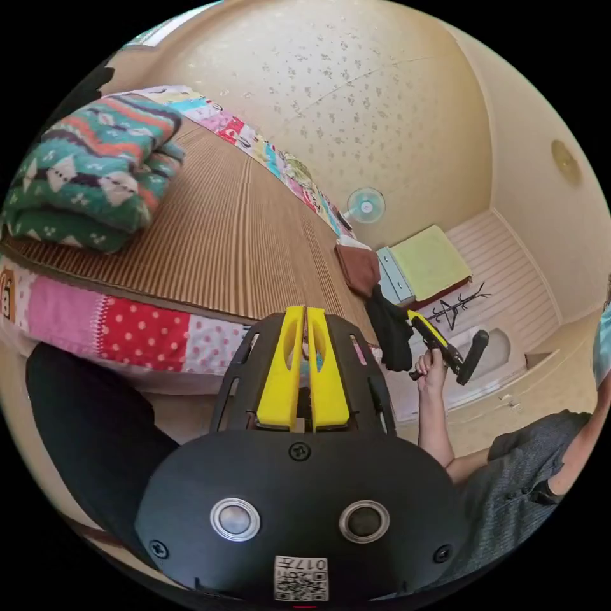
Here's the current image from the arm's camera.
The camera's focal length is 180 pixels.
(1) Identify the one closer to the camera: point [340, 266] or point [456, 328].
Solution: point [340, 266]
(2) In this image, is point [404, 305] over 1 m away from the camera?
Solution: yes
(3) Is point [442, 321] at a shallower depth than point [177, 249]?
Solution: no
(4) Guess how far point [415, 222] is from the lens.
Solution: 2.36 m
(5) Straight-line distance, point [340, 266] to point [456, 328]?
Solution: 2.46 m
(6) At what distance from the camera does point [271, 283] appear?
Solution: 0.43 m
